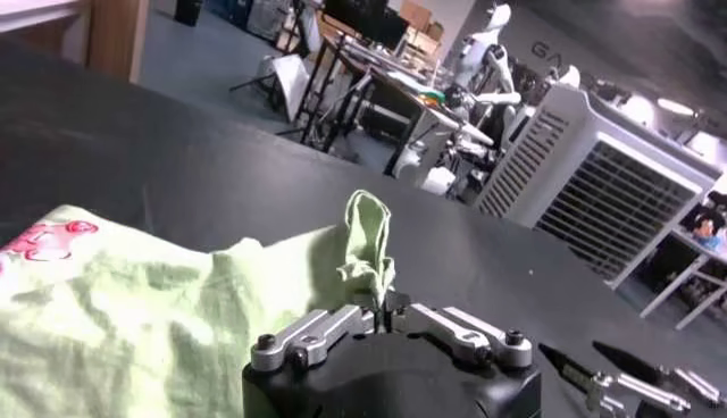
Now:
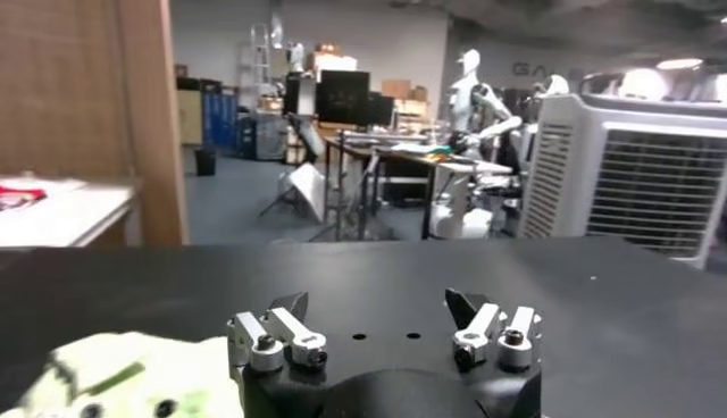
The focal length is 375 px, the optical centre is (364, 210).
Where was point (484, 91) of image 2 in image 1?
[499, 54]
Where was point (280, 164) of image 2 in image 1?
[268, 44]
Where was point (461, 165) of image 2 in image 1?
[449, 119]
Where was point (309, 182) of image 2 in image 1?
[292, 76]
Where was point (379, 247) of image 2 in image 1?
[342, 166]
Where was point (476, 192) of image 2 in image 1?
[451, 151]
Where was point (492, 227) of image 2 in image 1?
[450, 190]
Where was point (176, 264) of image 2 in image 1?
[109, 98]
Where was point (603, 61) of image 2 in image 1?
[615, 75]
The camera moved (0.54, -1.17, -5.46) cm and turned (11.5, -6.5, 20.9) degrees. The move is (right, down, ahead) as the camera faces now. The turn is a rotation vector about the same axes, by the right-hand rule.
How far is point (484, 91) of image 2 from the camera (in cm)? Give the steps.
In image 1: (499, 54)
Lens distortion: small
Corrected for the turn = (499, 54) rotated by (-11.5, 6.5, -20.9) degrees = (486, 88)
Disparity in y = 88 − 91 = -3 px, too small to triangulate
Depth by eye ≈ 273.2 cm
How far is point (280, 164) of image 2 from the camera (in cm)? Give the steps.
In image 1: (268, 44)
Lens distortion: small
Corrected for the turn = (268, 44) rotated by (-11.5, 6.5, -20.9) degrees = (280, 163)
Disparity in y = 163 − 164 = -1 px, too small to triangulate
Depth by eye ≈ 607.5 cm
